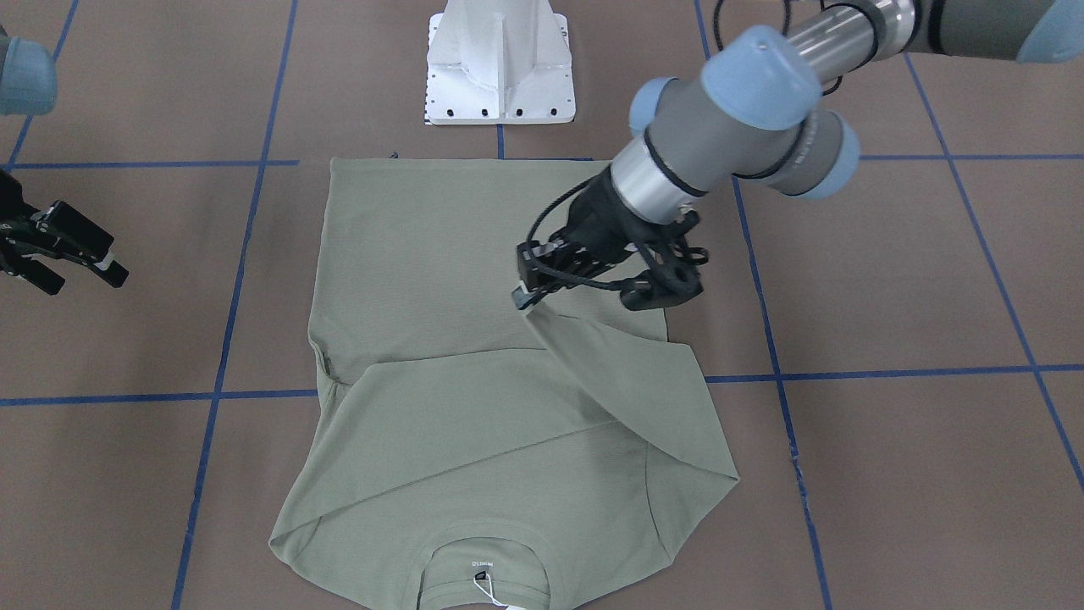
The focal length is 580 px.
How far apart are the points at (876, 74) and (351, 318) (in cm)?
106.7
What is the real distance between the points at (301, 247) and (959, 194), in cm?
110.7
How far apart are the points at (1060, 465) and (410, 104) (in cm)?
114.4
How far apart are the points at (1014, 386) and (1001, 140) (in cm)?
48.9
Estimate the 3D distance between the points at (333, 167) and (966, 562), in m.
1.078
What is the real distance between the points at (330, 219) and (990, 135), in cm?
117.8
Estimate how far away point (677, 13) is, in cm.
117.0
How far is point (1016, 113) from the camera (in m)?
1.105
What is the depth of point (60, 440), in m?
0.780
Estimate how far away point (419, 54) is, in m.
1.085
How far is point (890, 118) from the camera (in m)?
1.075
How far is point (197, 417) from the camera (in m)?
0.794
